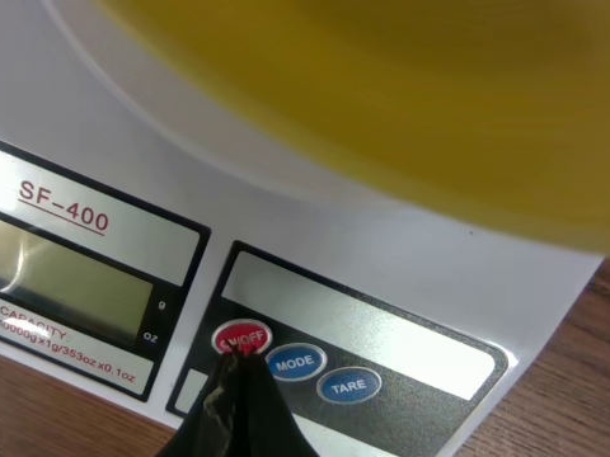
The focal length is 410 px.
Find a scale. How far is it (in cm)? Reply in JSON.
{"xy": [117, 255], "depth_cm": 9.9}
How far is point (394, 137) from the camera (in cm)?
8.2
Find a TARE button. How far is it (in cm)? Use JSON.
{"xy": [348, 385], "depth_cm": 10.2}
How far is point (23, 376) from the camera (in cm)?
13.4
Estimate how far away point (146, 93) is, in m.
0.077
